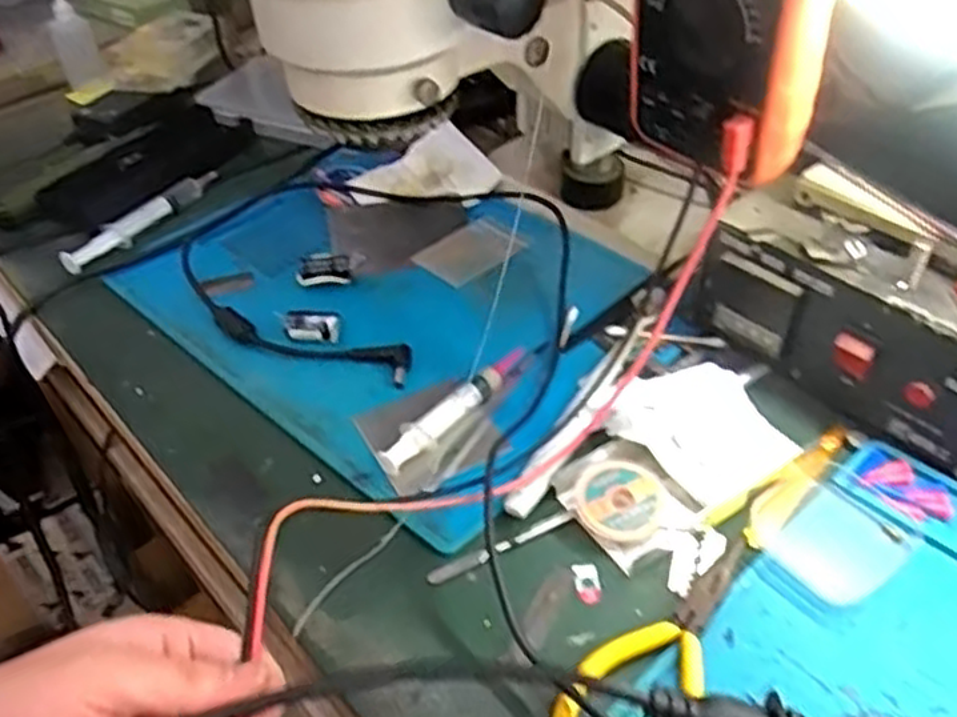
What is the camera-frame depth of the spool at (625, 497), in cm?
42.8
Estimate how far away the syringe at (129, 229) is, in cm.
64.2
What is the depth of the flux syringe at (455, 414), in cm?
48.1
